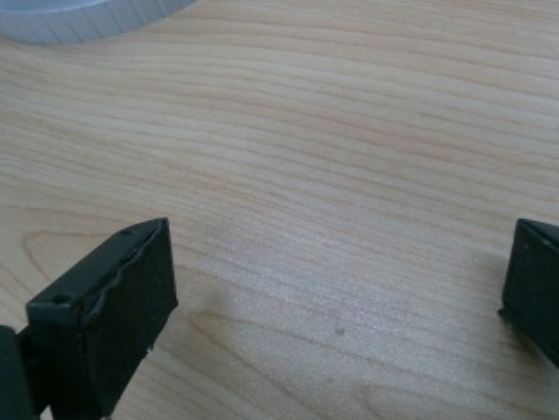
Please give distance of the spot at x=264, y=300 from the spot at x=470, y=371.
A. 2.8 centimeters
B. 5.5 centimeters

B. 5.5 centimeters

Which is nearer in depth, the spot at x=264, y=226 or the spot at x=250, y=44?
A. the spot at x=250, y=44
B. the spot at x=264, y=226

B. the spot at x=264, y=226

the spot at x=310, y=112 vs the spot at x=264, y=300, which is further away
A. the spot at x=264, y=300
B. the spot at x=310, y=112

B. the spot at x=310, y=112

